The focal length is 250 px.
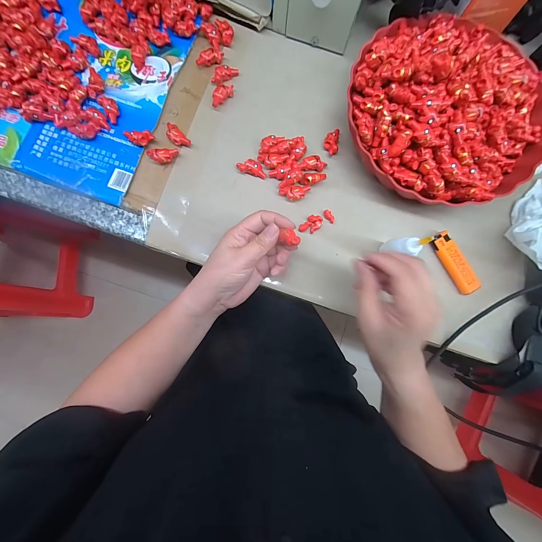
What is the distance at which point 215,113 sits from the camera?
335 millimetres

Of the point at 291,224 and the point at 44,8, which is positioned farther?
the point at 44,8

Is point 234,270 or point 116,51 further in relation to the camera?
point 116,51

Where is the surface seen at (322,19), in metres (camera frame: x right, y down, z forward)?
(0.067, -0.330, 0.327)

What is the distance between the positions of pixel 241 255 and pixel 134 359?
16.3 cm

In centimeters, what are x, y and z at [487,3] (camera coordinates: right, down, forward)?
(26.7, -33.0, 30.8)

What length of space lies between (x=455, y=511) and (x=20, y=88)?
633 millimetres

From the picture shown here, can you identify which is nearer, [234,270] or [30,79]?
[234,270]

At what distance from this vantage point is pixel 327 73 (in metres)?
0.35

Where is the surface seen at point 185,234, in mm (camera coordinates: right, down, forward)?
(-108, -46, 316)

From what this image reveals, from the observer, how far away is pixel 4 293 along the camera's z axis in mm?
767

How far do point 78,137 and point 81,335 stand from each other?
105.9 cm

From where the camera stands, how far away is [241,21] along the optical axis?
13.84 inches

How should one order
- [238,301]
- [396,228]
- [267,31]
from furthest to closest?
[267,31] > [396,228] > [238,301]

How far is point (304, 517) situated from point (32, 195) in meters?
0.45

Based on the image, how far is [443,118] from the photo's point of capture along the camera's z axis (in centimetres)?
26.1

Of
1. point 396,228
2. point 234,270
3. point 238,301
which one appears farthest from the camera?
point 396,228

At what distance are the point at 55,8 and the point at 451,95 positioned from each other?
0.52m

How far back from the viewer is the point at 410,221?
32.2cm

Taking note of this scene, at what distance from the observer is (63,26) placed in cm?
34.0

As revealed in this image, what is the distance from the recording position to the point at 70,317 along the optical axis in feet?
3.34

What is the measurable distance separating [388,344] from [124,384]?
10.55 inches

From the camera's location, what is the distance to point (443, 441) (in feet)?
0.89
